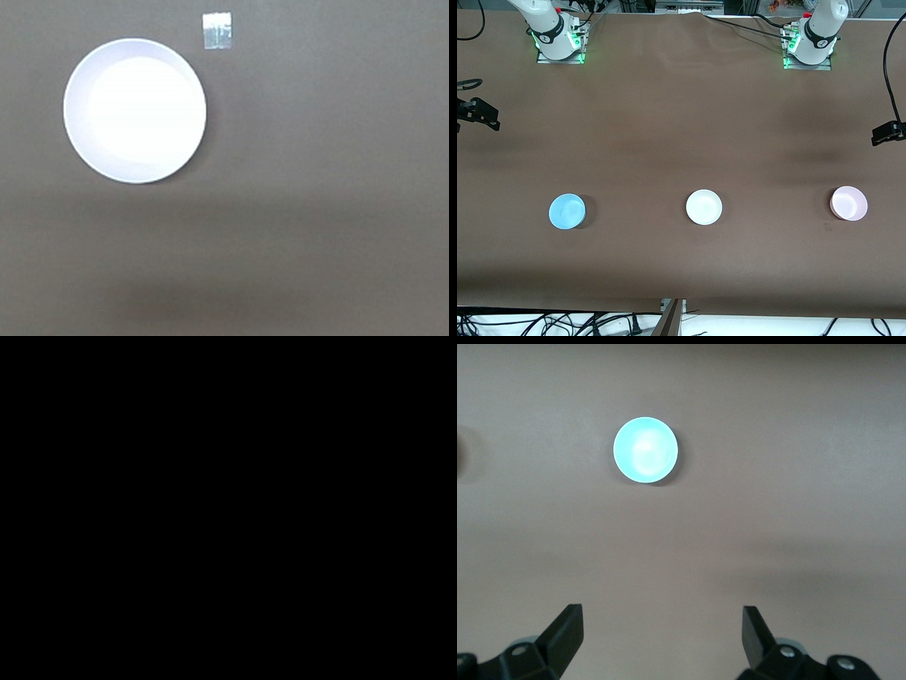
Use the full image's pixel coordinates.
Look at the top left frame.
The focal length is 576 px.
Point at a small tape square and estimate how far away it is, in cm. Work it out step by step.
Position in the image: (216, 33)
Edges: (216, 12), (216, 49)
Apparent size = 49 - 12 = 37 px
Actual size ≈ 3.2 cm
Depth = focal length × actual size / apparent size = 576 × 3.2 / 37 = 49.8 cm
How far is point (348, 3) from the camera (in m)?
0.49
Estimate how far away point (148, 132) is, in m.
0.52
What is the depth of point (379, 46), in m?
0.50
